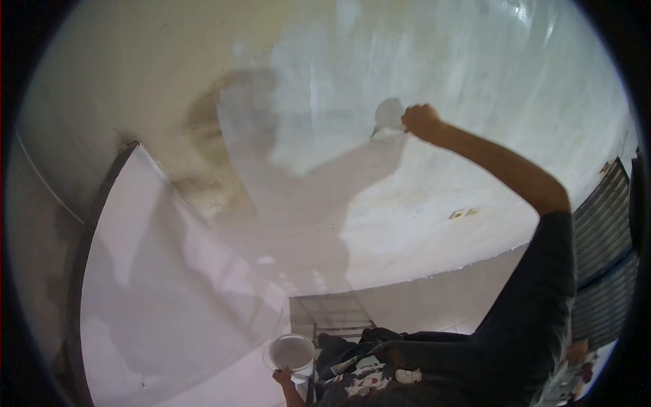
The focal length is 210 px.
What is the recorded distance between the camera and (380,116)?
1.592 ft

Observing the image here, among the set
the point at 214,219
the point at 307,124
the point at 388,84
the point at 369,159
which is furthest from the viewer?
the point at 214,219

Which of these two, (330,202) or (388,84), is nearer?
(388,84)

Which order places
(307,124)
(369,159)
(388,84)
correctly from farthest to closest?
(369,159) → (307,124) → (388,84)

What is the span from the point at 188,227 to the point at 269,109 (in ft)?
1.645

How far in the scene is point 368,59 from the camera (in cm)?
35.8

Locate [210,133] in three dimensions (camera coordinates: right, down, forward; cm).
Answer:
(-30.5, -19.3, 46.8)

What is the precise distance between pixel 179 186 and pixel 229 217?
23.7 centimetres

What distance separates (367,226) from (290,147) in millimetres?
580

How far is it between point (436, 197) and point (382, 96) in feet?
1.862

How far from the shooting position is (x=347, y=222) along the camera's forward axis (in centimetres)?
91.5

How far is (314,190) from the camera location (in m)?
0.709

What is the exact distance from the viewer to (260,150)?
54.7 cm

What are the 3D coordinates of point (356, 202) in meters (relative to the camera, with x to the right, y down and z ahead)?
(0.118, -0.016, 0.797)

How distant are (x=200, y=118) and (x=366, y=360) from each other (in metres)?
0.699

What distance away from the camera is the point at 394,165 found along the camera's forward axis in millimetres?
628

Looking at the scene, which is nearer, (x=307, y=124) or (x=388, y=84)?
(x=388, y=84)

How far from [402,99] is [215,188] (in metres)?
0.628

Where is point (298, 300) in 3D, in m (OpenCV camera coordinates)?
(-0.301, 1.005, 2.073)

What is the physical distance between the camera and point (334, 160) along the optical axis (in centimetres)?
60.3

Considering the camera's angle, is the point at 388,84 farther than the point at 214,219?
No

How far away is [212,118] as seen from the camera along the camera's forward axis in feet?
1.410

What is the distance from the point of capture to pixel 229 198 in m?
0.684
